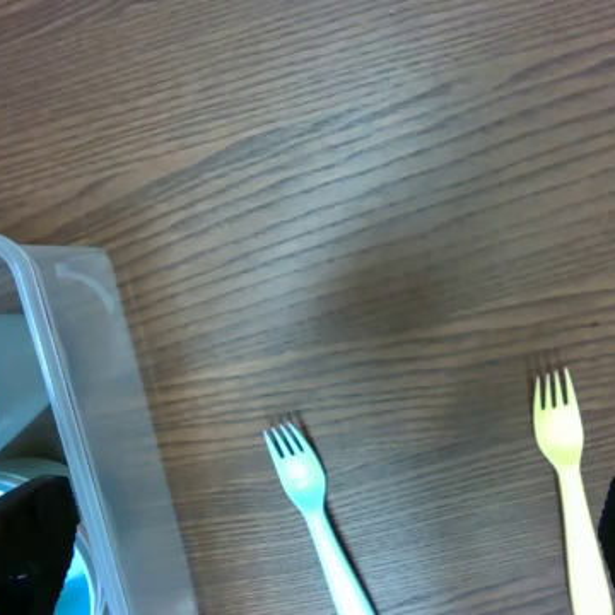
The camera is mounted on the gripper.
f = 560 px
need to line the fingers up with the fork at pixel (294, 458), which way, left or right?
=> left
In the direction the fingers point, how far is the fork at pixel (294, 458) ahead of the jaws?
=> 0.178 meters
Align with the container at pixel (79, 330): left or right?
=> left
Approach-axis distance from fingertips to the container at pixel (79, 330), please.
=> 0.156 meters
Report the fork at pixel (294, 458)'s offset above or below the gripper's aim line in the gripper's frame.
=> 0.139 meters down
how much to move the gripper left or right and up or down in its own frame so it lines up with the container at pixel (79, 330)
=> 0.117 meters left, then 0.046 meters down
